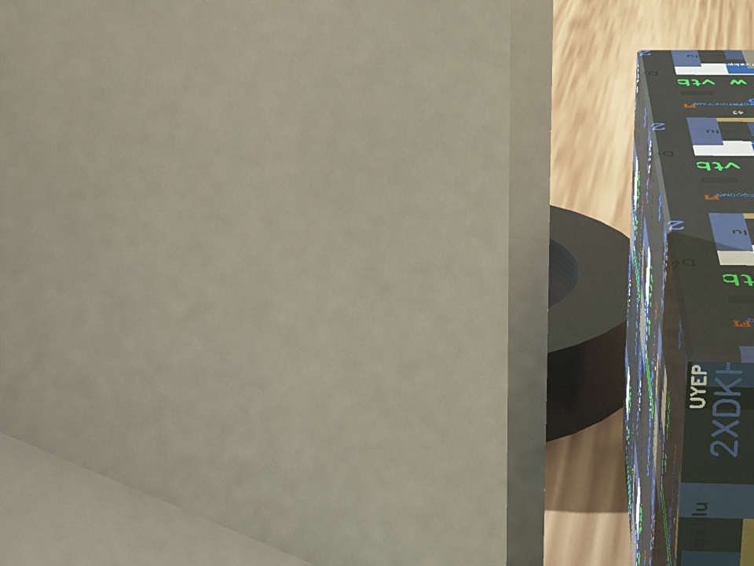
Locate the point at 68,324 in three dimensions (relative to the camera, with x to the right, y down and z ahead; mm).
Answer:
(-66, 9, 365)

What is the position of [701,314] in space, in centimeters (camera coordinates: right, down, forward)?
(4.7, 0.5, 24.5)

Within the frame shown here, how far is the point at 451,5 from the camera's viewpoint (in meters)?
0.273

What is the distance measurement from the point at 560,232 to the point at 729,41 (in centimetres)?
29.1

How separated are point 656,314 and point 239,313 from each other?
0.269 feet

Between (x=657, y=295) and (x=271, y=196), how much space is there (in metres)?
0.073

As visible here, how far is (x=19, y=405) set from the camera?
15.21 inches

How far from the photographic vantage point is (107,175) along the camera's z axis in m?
0.340

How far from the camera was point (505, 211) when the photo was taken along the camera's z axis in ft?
0.919

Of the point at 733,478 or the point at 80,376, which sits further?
the point at 80,376

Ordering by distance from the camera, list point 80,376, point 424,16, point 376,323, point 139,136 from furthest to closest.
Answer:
point 80,376 > point 139,136 > point 376,323 > point 424,16

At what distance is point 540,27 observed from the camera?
10.80 inches

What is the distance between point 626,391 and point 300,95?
0.133 m

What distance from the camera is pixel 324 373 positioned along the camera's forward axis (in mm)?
320

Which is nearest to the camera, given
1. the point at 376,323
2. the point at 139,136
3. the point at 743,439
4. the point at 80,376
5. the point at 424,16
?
the point at 743,439

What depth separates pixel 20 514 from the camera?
1.185 feet

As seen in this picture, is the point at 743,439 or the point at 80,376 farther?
the point at 80,376

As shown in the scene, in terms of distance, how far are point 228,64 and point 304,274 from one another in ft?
0.134

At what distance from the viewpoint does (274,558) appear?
343mm

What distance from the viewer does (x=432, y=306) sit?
29.7 centimetres

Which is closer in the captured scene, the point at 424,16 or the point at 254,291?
the point at 424,16

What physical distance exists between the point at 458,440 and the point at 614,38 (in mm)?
461

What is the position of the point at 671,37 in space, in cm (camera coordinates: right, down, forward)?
(12.8, -10.6, 73.6)
